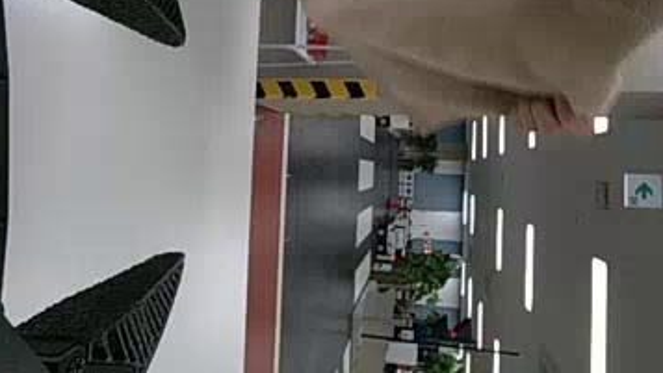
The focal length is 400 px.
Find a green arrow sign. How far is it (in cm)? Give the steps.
Pixel: (645, 190)
Edges: (644, 173), (644, 208)
Apparent size = 208 - 173 = 35 px
Physical size ≈ 23.9 cm
Depth = focal length · physical size / apparent size = 400 · 23.9 / 35 = 273.1 cm
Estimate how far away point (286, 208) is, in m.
3.29
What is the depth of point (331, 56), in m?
2.13
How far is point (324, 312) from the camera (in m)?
4.61
